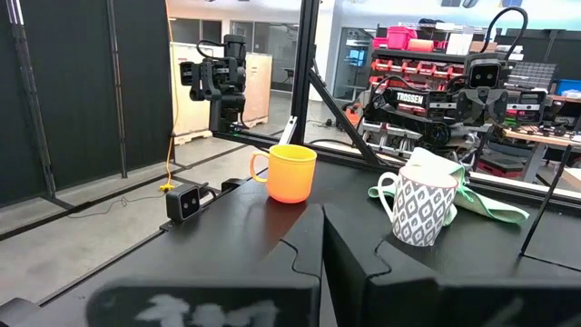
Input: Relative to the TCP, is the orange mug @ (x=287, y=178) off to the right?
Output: No
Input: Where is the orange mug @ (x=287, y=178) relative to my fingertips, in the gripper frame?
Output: 1.7 centimetres to the left, then 14.5 centimetres down, then 37.7 centimetres forward
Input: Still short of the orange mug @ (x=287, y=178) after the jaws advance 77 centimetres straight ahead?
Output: No
